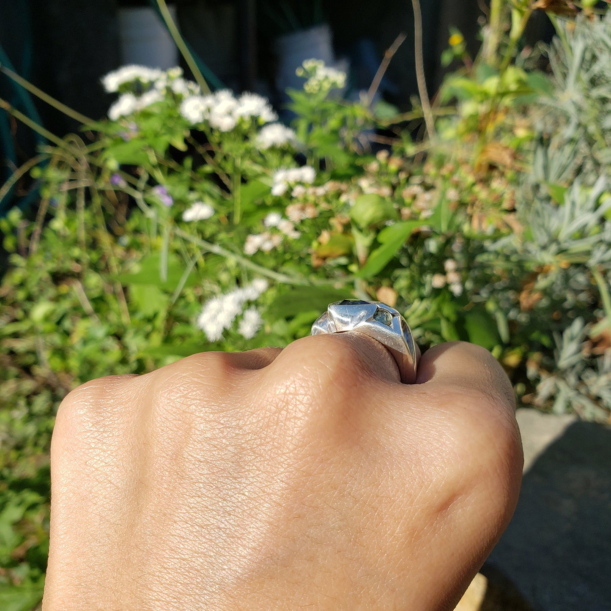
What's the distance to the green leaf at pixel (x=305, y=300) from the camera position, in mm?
Around 364 millimetres.
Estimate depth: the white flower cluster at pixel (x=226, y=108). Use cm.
The depth is 48 centimetres.
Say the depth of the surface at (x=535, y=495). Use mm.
Close to 429 millimetres.
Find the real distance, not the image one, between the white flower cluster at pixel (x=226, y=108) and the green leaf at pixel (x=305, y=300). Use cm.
I get 17 centimetres.
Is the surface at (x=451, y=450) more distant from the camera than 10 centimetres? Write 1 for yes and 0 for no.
1
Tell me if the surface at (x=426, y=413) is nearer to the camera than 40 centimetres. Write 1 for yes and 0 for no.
1
